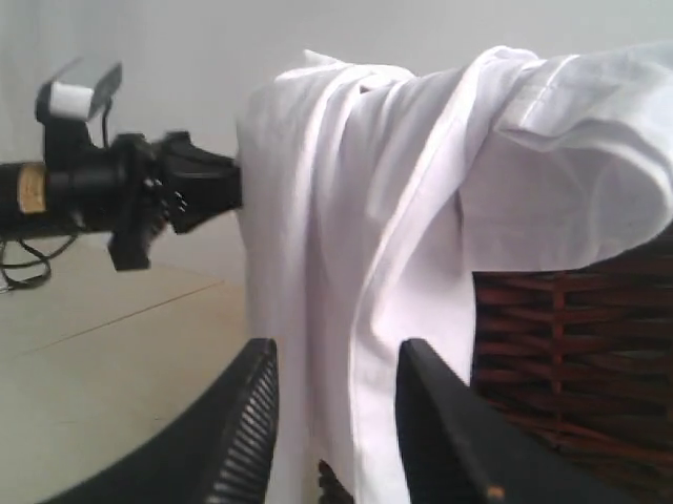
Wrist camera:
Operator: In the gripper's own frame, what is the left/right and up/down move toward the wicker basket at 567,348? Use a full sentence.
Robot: It's 10.4 cm right and 5.7 cm down in the gripper's frame.
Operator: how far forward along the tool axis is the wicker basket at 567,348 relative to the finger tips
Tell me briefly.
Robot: Close to 9.6 cm.
